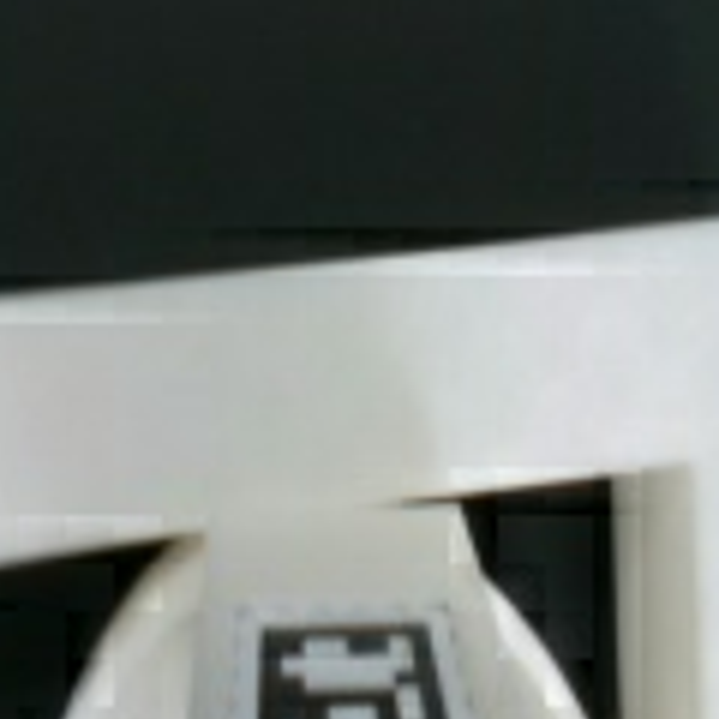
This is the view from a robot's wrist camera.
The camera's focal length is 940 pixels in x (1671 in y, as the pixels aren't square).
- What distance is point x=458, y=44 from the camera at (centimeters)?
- Looks like 17.2 cm.
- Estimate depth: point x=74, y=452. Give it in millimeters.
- 133 mm from the camera.
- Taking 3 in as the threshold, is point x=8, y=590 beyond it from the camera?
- yes
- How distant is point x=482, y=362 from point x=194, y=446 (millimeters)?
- Roughly 43 mm.
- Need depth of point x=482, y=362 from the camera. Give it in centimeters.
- About 14.2 cm from the camera.
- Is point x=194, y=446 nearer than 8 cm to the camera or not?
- no
